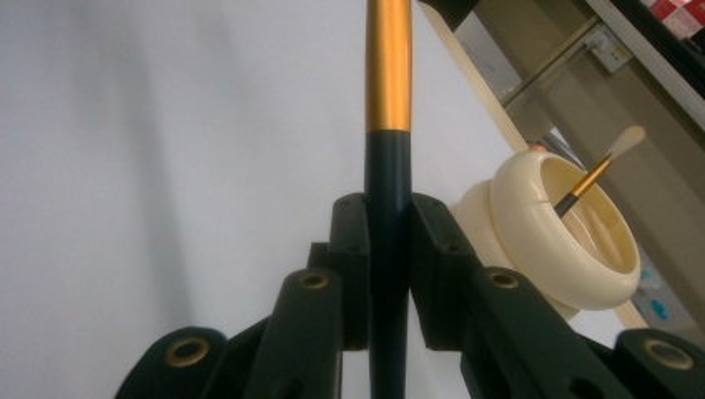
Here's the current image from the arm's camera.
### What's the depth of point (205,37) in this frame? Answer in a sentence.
The range from the camera to point (205,37) is 275 mm.

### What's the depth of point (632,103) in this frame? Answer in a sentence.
The range from the camera to point (632,103) is 1284 mm.

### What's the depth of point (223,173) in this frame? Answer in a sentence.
The range from the camera to point (223,173) is 221 mm.

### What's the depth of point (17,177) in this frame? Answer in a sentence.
The range from the camera to point (17,177) is 164 mm.

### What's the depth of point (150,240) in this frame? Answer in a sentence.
The range from the camera to point (150,240) is 180 mm.

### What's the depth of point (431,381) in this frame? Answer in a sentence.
The range from the camera to point (431,381) is 220 mm.

